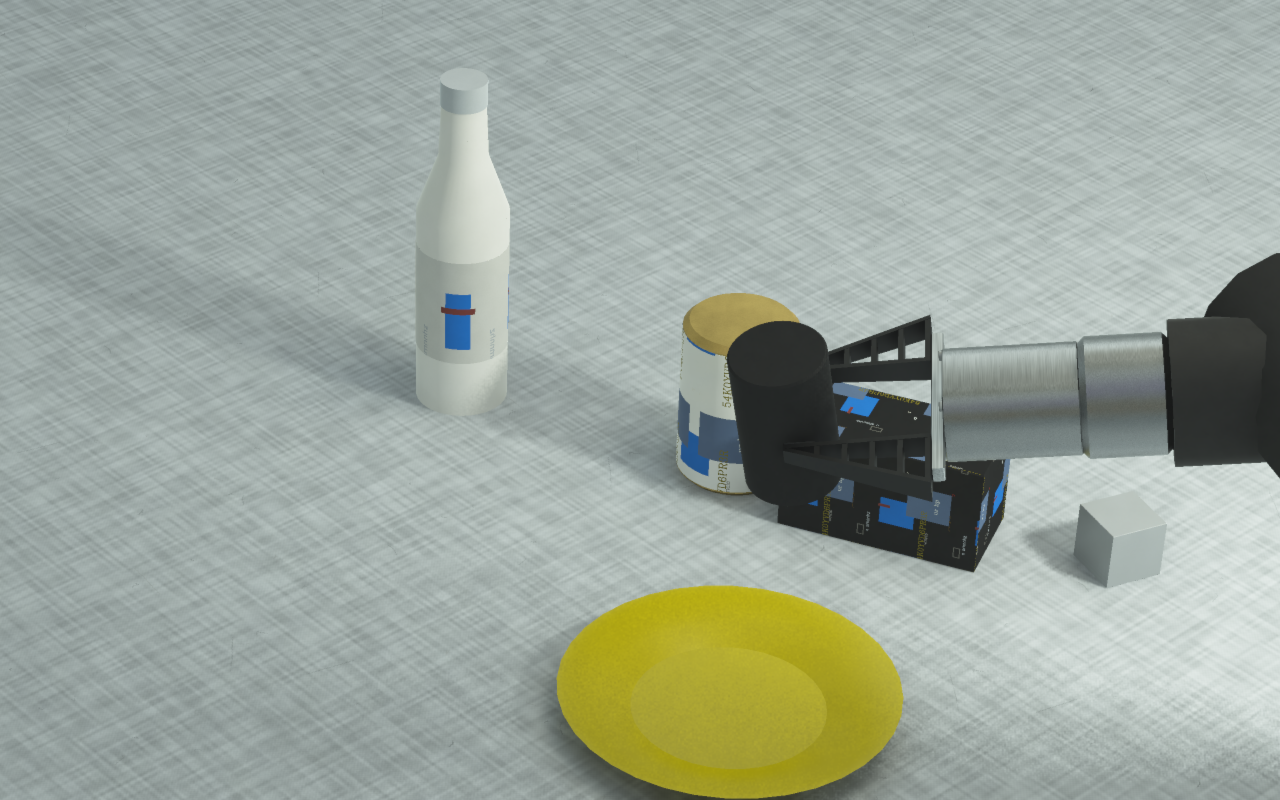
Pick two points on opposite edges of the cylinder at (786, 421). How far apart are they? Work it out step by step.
Actual size ~ 8.8 cm
Edges: (772, 322), (798, 505)
Size in pixels = sqrt((798 - 772)**2 + (505 - 322)**2) = 185 px
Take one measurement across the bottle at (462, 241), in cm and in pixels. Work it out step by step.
Actual size ~ 5.9 cm
Edges: (416, 241), (509, 241)
Size in pixels = 509 - 416 = 93 px
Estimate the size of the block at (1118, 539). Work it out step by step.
Actual size ~ 6.0 cm
Edges: (1074, 551), (1166, 527)
Size in pixels = sqrt((1166 - 1074)**2 + (551 - 527)**2) = 95 px
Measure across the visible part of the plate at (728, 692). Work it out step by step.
Actual size ~ 19.9 cm
Edges: (557, 692), (902, 692)
Size in pixels = 902 - 557 = 345 px
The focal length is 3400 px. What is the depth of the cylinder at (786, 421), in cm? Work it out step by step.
Distance from the camera = focal length * actual size / size in pixels = 3400 * 8.8 / 185 = 161.7 cm
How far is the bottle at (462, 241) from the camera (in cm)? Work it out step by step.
Distance from the camera = focal length * actual size / size in pixels = 3400 * 5.9 / 93 = 215.7 cm
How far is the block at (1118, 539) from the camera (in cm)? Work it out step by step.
Distance from the camera = focal length * actual size / size in pixels = 3400 * 6.0 / 95 = 214.7 cm
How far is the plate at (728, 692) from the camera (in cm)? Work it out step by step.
Distance from the camera = focal length * actual size / size in pixels = 3400 * 19.9 / 345 = 196.1 cm
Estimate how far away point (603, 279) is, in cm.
237.1
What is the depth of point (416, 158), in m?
2.51
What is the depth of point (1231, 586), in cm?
208.9
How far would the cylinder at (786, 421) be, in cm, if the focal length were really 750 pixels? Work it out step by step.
Distance from the camera = focal length * actual size / size in pixels = 750 * 8.8 / 185 = 35.7 cm
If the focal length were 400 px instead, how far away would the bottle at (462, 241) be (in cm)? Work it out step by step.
Distance from the camera = focal length * actual size / size in pixels = 400 * 5.9 / 93 = 25.4 cm
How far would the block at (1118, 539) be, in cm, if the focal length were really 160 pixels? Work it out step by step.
Distance from the camera = focal length * actual size / size in pixels = 160 * 6.0 / 95 = 10.1 cm
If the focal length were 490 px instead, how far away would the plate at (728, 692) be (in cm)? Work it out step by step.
Distance from the camera = focal length * actual size / size in pixels = 490 * 19.9 / 345 = 28.3 cm
